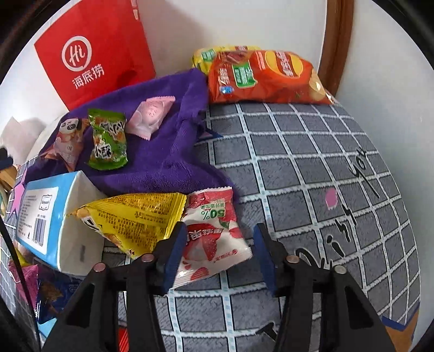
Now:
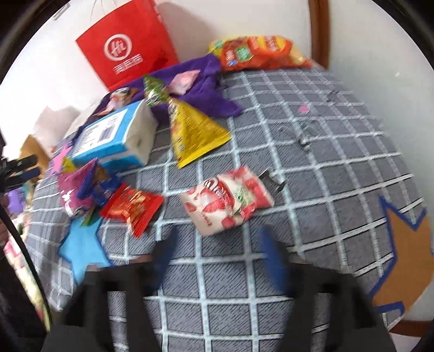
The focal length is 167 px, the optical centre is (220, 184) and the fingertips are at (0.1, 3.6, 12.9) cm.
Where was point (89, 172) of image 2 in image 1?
[37, 283]
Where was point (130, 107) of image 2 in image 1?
[62, 181]
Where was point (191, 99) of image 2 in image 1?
[152, 182]
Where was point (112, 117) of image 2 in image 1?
[45, 194]
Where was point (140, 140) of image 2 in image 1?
[83, 248]
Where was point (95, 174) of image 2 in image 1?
[43, 291]
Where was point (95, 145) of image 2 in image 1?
[31, 243]
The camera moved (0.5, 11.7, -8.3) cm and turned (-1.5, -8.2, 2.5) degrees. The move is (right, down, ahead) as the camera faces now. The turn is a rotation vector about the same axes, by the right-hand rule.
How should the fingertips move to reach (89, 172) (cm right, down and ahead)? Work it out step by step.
Same point in image 1: (37, 283)
Lens distortion: too large to triangulate
Estimated depth ~ 16.1 cm
Right of the camera ~ -16.4 cm
Down from the camera ~ -1.5 cm
From the fingertips = (right, down, depth) - fingertips = (-16.4, -1.5, 16.1) - (0.1, 3.6, 12.9) = (-16.5, -5.1, 3.2) cm
Would the fingertips close on that exact spot? no
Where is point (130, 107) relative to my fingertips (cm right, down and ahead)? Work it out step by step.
Same point in image 1: (62, 181)
Lens distortion: too large to triangulate
Estimated depth ~ 19.9 cm
Right of the camera ~ -13.2 cm
Down from the camera ~ -11.2 cm
From the fingertips = (right, down, depth) - fingertips = (-13.2, -11.2, 19.9) - (0.1, 3.6, 12.9) = (-13.3, -14.8, 7.0) cm
Would the fingertips close on that exact spot? no
